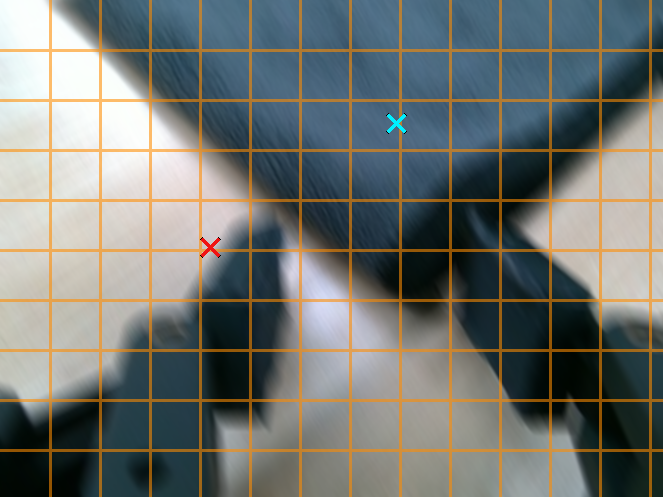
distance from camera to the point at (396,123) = 5 inches
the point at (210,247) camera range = 5 inches
